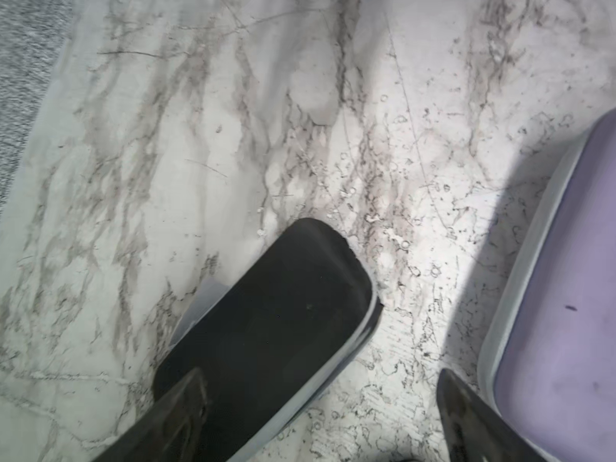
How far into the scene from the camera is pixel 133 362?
235mm

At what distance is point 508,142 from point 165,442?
0.775 ft

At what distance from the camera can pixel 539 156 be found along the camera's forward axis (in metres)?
0.17

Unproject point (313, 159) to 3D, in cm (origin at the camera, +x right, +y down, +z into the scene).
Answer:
(0.5, -5.5, 21.4)

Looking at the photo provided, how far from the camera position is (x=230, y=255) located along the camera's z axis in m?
0.22

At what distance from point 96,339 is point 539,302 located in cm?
34.7

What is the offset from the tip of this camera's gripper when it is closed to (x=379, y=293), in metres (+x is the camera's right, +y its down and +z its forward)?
(0.049, -0.010, 0.089)

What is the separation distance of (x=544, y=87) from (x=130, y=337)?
0.38 meters

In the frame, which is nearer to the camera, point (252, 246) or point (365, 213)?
point (365, 213)

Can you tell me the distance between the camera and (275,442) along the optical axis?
0.19 meters

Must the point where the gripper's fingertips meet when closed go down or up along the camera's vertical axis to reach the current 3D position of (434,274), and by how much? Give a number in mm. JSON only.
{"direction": "up", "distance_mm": 24}

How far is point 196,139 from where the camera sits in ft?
0.83

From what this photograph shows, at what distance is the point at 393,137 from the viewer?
200 mm

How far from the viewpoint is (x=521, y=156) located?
0.569 ft

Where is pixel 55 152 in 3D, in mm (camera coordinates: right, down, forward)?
(-291, -84, 307)

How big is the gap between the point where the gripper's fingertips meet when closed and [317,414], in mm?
112

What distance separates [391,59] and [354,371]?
0.739 feet

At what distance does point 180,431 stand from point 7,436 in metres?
0.34

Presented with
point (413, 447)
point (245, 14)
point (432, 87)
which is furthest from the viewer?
point (245, 14)

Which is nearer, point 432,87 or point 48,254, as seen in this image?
point 432,87

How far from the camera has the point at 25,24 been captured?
1.110 feet

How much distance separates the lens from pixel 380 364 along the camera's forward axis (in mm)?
175

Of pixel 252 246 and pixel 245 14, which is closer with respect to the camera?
pixel 252 246

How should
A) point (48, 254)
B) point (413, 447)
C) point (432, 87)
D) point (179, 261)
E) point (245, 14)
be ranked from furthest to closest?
1. point (48, 254)
2. point (245, 14)
3. point (179, 261)
4. point (432, 87)
5. point (413, 447)

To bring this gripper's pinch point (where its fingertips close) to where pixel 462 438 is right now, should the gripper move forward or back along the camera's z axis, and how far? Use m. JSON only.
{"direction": "back", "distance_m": 0.019}

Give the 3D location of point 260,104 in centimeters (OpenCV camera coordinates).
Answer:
(-4.2, -10.8, 23.8)

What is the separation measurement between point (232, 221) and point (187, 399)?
15.9 centimetres
